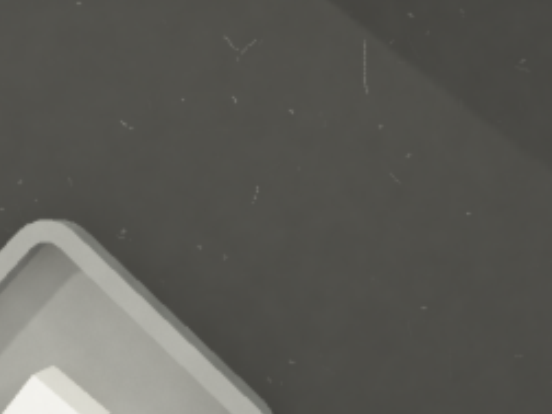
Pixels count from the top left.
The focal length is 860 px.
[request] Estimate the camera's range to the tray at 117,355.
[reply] 12.8 in
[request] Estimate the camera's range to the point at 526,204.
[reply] 12.3 in
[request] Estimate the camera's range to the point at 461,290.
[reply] 12.4 in
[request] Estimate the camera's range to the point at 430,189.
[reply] 12.5 in
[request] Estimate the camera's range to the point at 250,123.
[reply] 12.8 in
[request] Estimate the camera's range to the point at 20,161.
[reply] 13.1 in
